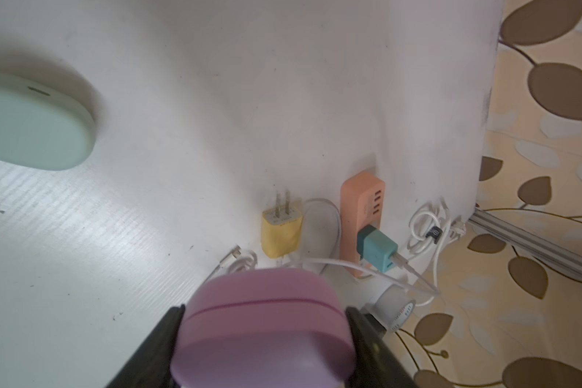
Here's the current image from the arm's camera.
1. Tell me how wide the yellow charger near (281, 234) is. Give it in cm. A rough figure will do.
~4cm
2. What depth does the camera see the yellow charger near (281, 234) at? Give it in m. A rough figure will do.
~0.26m
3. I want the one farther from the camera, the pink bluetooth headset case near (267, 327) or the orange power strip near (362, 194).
the orange power strip
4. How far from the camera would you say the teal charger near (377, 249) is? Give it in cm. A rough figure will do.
~31cm
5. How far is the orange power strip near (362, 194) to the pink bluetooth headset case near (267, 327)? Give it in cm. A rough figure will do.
~27cm
